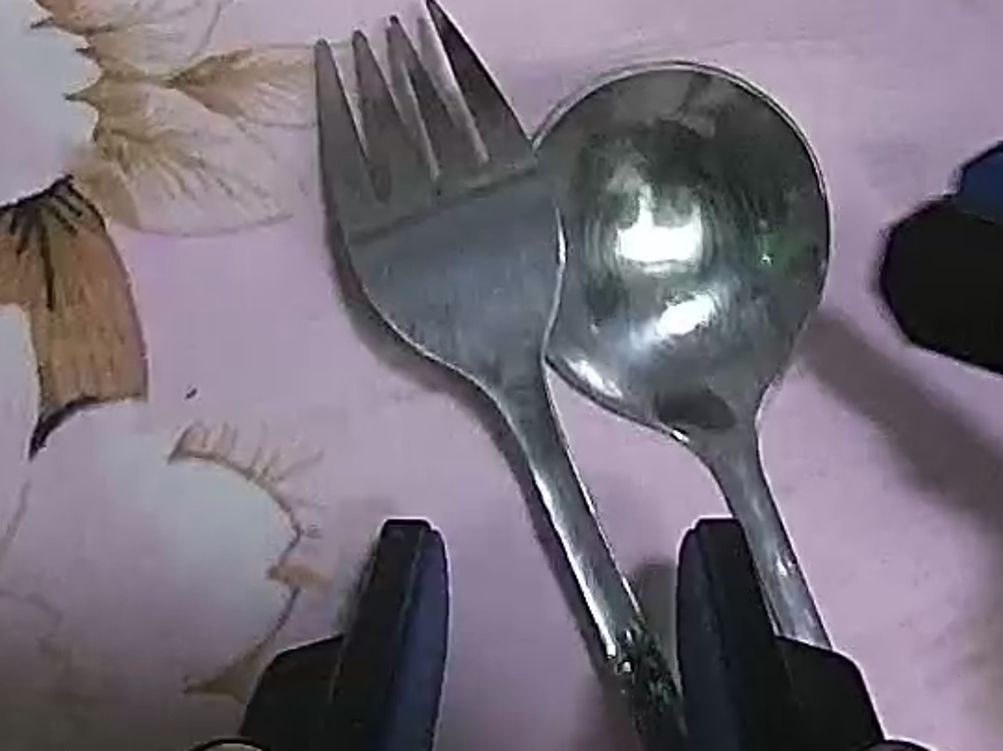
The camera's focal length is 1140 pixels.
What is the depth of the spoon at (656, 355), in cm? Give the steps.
Actual span ≈ 3.1 cm
Opposite edges: (551, 355), (792, 355)
Span in the image = 792 − 551 = 241 px
Depth = focal length × actual span ÷ span in the image = 1140 × 3.1 ÷ 241 = 14.7 cm
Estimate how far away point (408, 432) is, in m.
0.131
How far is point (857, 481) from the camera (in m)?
0.147
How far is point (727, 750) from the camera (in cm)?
8.8
